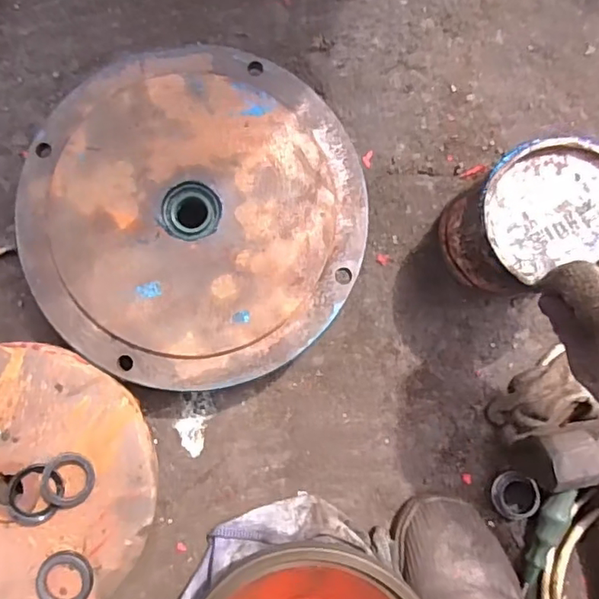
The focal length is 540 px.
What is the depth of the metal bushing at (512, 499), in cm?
49.4
